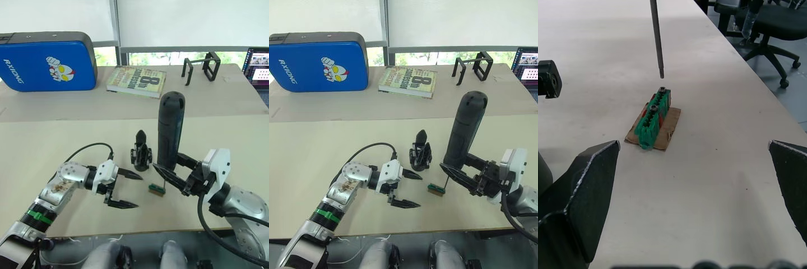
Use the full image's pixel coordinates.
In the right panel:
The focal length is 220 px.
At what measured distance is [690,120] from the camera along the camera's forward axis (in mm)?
154

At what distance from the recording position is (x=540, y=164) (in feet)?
0.354

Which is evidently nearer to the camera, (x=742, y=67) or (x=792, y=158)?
(x=792, y=158)

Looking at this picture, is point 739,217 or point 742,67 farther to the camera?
point 742,67

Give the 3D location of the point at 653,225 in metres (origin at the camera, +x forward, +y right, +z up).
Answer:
(0.103, -0.009, -0.042)

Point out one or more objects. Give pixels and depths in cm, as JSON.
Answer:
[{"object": "green block", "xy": [654, 115], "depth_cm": 13.5}]

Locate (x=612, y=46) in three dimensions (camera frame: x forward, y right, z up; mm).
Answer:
(234, -63, 92)

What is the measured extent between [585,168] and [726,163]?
0.082 meters

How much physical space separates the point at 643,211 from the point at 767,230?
5.9cm

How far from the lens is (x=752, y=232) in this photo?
0.327ft

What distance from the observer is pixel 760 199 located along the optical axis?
0.364 ft

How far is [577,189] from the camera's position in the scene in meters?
0.062

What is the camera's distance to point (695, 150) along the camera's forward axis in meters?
0.135

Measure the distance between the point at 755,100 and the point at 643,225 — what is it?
124mm

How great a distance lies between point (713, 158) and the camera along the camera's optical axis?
130 mm

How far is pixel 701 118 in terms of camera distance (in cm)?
15.5

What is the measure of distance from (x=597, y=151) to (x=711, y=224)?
0.202ft

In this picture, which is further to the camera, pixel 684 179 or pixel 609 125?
pixel 609 125
